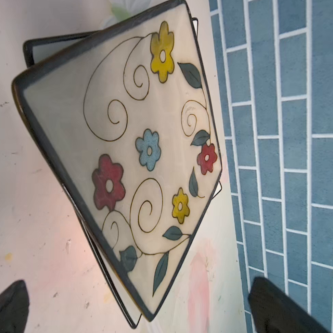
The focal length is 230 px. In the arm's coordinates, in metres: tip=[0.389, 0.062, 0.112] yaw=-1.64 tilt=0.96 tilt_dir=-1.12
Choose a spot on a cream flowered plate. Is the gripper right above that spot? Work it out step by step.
Cream flowered plate: at (139, 130)
Where the gripper would land: (19, 232)
Gap right in the image ≈ 0.076 m
Gap up in the image ≈ 0.065 m
Image right, in the arm's axes = (cos(yaw), sin(yaw)) = (cos(-1.64), sin(-1.64)) = (-0.069, -0.998)
Image up, in the arm's axes = (-sin(yaw), cos(yaw)) = (0.998, -0.069)
Move = gap right × image right + gap up × image up = 0.076 × (-0.069, -0.998) + 0.065 × (0.998, -0.069) = (0.060, -0.080) m
Goal = tip + move = (0.389, 0.062) + (0.060, -0.080) = (0.449, -0.018) m
Distance to move = √(0.060² + (-0.080)²) = 0.100 m
Lined up (within 0.02 m)? 0.100 ≥ 0.02, so no
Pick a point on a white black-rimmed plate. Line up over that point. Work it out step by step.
White black-rimmed plate: at (47, 48)
Where the gripper would land: (19, 232)
Gap right in the image ≈ 0.001 m
Gap up in the image ≈ 0.106 m
Image right, in the arm's axes = (cos(yaw), sin(yaw)) = (cos(-1.64), sin(-1.64)) = (-0.069, -0.998)
Image up, in the arm's axes = (-sin(yaw), cos(yaw)) = (0.998, -0.069)
Move = gap right × image right + gap up × image up = 0.001 × (-0.069, -0.998) + 0.106 × (0.998, -0.069) = (0.106, -0.008) m
Goal = tip + move = (0.389, 0.062) + (0.106, -0.008) = (0.495, 0.054) m
Distance to move = √(0.106² + (-0.008)²) = 0.106 m
Already lined up (within 0.02 m)? 0.106 ≥ 0.02, so no
